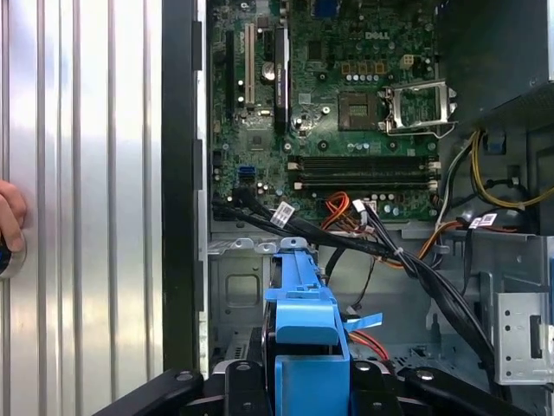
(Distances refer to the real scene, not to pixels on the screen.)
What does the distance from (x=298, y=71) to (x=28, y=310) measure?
40.0 centimetres

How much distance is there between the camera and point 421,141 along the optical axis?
1.211 feet

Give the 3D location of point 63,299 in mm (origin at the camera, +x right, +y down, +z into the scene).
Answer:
(-237, 98, 381)

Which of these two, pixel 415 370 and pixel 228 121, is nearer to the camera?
pixel 415 370

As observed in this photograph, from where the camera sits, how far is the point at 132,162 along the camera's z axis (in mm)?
385

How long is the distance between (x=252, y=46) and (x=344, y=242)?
0.224 m

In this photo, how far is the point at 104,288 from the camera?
382mm

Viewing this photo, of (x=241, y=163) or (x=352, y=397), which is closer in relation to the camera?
(x=352, y=397)

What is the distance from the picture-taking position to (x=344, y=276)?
15.18 inches

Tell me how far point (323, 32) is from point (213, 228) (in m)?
0.245

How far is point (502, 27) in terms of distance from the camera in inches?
10.97

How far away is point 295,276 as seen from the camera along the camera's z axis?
16.7cm

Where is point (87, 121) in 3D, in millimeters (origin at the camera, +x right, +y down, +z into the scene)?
(-211, -101, 384)

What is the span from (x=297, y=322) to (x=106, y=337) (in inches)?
13.83

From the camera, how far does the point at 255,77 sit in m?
0.367

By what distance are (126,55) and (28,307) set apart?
0.995 ft

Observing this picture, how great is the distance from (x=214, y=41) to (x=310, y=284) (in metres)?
0.323

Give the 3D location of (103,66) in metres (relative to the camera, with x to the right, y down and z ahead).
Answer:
(-0.194, -0.165, 0.385)

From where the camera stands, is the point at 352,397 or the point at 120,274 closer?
the point at 352,397

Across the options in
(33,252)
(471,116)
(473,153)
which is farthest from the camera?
(33,252)

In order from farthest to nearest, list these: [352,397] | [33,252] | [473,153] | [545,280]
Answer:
[33,252], [473,153], [545,280], [352,397]

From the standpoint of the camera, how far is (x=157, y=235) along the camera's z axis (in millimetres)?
385

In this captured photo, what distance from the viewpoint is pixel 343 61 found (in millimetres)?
373
